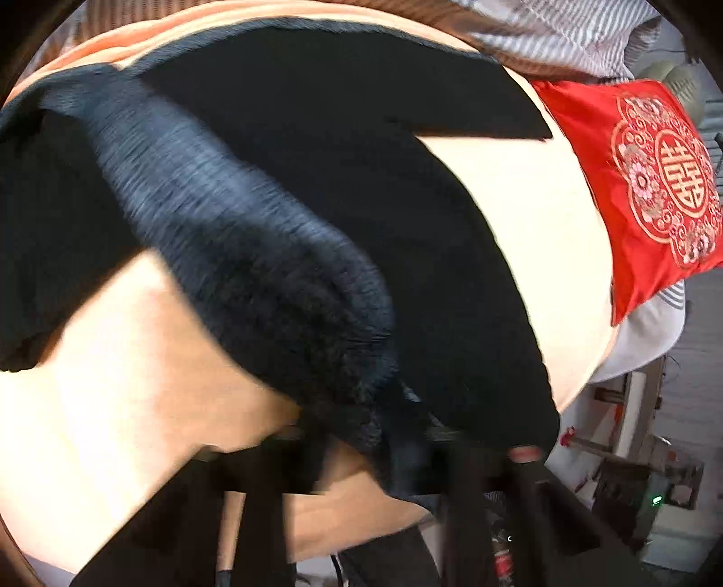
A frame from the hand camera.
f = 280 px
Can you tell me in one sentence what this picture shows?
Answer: A dark gripper is over a black garment with a fuzzy grey part, spread on a peach-coloured sheet, with a red decorated cushion off to the right.
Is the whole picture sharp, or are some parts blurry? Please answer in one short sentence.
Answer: The gripper at the bottom is quite blurry, while the red cushion looks clearer.
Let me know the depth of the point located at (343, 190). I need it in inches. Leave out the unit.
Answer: 5.5
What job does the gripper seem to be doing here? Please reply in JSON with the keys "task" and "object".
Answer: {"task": "handling or folding clothing", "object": "black garment"}
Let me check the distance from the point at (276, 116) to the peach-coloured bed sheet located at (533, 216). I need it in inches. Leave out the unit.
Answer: 8.6
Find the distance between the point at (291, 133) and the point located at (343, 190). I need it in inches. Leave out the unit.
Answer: 1.8
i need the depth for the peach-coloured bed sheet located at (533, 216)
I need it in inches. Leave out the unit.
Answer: 8.1
